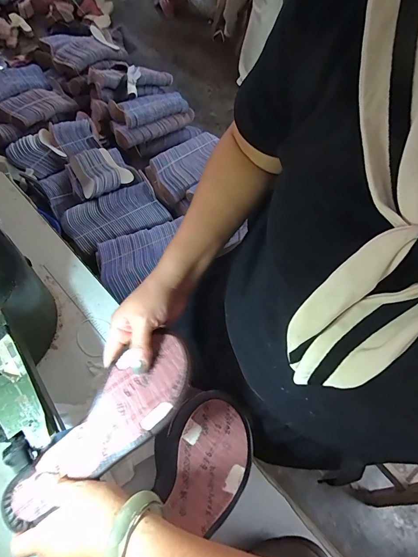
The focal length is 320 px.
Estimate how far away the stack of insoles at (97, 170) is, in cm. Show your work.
Edges: (81, 192), (131, 170)
Physical size ~ 24.2 cm
Size in pixels = sqrt((131 - 81)**2 + (192 - 170)**2) = 55 px
Depth = focal length * physical size / size in pixels = 320 * 24.2 / 55 = 140.8 cm
